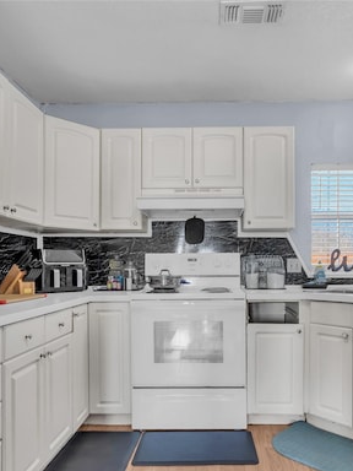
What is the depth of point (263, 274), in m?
3.098
